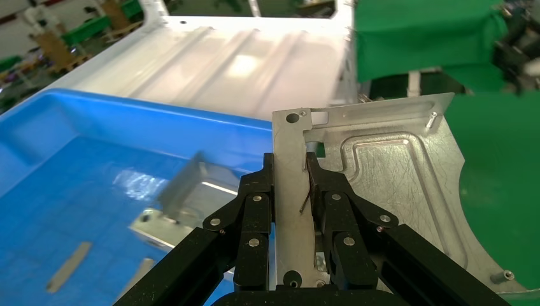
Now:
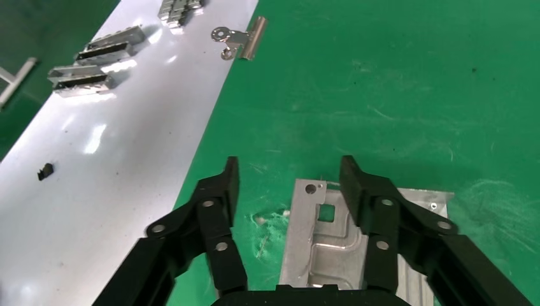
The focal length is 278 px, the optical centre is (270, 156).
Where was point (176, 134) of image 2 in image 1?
out of view
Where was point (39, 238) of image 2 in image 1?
out of view
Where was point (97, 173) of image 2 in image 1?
out of view
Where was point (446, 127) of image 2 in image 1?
out of view
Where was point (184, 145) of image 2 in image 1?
out of view
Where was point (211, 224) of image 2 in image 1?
on the gripper
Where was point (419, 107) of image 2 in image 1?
out of view
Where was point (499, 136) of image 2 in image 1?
out of view
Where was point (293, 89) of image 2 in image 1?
out of view
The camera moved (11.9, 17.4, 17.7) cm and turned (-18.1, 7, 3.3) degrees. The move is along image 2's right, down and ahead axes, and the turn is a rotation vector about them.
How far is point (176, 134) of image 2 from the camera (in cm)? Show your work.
Match in image 1: out of view, so can't triangulate
Depth ≈ 43.0 cm
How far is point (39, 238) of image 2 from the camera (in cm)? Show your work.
Match in image 1: out of view, so can't triangulate
Depth ≈ 39.2 cm
